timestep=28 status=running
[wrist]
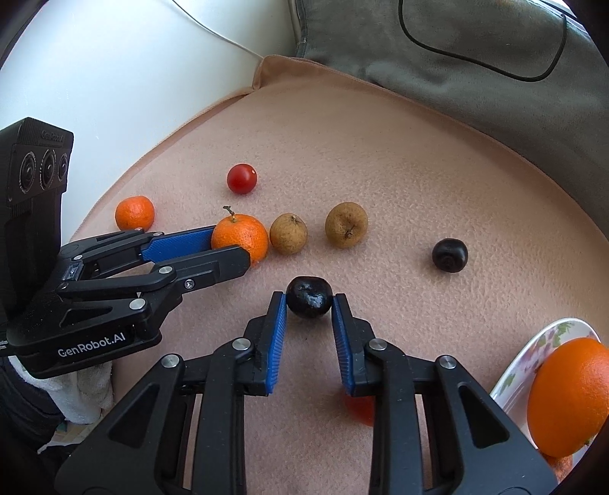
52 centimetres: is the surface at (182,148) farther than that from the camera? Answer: Nope
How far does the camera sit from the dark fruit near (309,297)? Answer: 11.4 centimetres
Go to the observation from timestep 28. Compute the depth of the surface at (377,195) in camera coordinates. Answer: 17.1 centimetres
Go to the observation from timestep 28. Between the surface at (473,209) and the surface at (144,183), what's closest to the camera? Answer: The surface at (473,209)
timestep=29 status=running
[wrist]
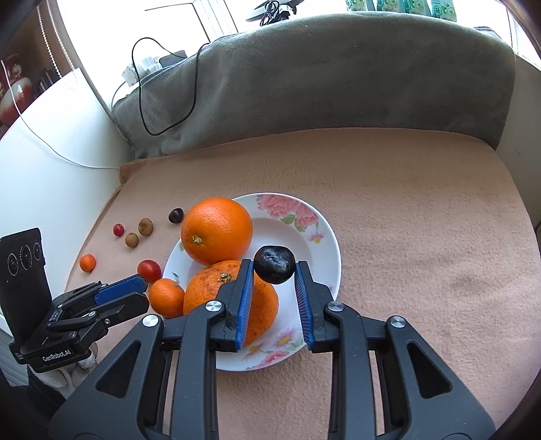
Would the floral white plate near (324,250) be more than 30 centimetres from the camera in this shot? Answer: Nope
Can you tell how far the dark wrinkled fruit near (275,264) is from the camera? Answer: 11.5 centimetres
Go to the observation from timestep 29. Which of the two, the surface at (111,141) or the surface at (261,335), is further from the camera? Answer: The surface at (111,141)
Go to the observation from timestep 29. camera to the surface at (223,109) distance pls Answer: 29.2 centimetres
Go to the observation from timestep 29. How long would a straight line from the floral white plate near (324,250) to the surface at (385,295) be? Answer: 6.7 centimetres
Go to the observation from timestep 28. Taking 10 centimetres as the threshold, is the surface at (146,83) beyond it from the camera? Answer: Yep
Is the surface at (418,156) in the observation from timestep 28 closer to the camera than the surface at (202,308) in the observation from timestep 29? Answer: Nope
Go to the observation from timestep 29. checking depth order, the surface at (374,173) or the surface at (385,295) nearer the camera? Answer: The surface at (385,295)
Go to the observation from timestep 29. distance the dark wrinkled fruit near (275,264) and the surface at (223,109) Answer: 27.2 centimetres
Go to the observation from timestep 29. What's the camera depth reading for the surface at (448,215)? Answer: 16.2 centimetres
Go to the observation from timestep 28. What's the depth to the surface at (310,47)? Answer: 26.0 centimetres
